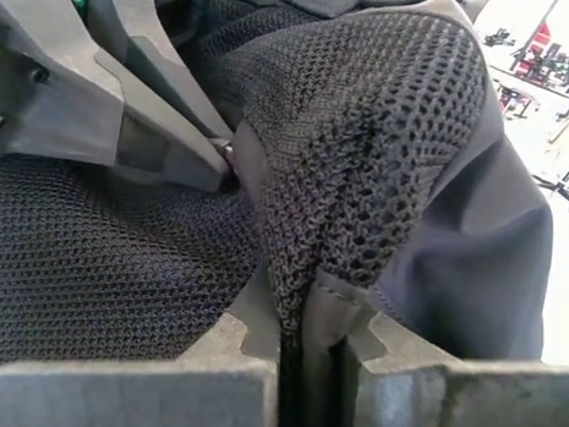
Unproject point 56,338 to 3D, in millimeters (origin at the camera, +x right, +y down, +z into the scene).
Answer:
(-72, 39, 119)

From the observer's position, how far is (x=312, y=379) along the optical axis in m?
0.078

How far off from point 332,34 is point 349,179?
0.048m

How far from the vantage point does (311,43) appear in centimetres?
10.9

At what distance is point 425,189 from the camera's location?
8.0 cm

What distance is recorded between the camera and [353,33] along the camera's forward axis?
0.101 meters

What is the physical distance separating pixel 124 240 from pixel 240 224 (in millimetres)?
40

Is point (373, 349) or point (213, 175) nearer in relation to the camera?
point (373, 349)

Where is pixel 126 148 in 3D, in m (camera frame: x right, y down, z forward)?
(-0.052, -0.022, 0.128)

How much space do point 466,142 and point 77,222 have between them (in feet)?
0.391

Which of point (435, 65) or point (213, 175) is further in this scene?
point (213, 175)

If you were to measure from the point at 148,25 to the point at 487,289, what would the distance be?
13.7cm

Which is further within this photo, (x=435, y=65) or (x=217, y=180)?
(x=217, y=180)

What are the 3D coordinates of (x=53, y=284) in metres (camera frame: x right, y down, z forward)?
(-0.076, 0.023, 0.124)

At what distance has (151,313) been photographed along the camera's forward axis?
120 mm

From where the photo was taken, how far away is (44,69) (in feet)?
0.389

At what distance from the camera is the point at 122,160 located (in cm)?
13.0

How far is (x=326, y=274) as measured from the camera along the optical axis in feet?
0.250

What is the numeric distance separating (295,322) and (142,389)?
1.75 inches

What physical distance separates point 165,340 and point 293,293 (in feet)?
0.194

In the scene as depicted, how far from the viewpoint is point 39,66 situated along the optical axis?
4.66 inches
